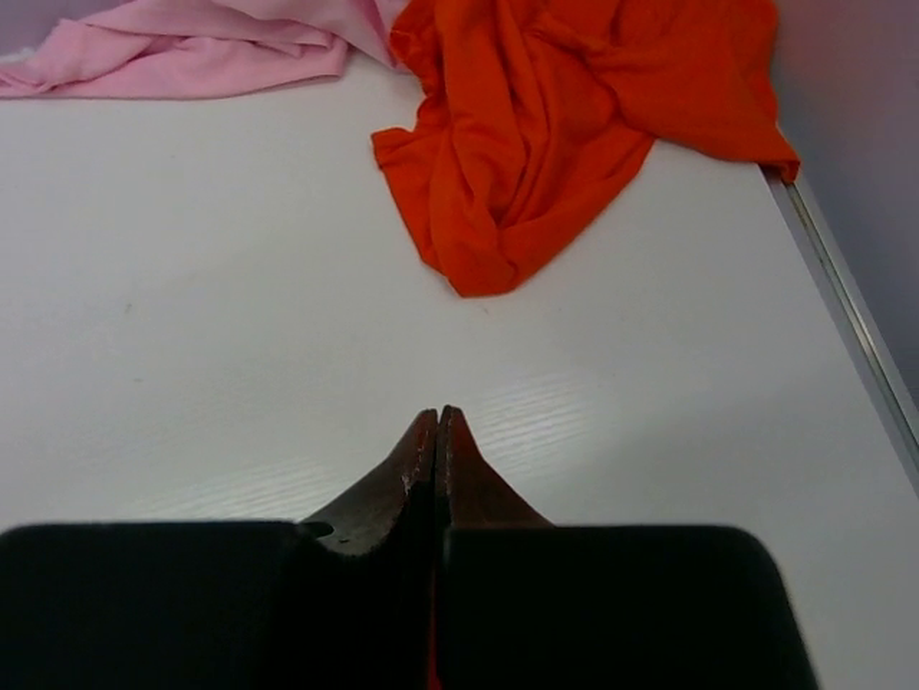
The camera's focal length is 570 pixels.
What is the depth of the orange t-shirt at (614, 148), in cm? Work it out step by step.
True span ≈ 29.9 cm
Opposite edges: (374, 148), (791, 148)
Span in the image = 791 - 374 = 417 px
Distance from the camera = focal length * true span / span in the image = 570 * 29.9 / 417 = 40.9 cm
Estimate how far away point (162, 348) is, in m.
0.366
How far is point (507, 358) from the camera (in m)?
0.369
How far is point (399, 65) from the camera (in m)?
0.413
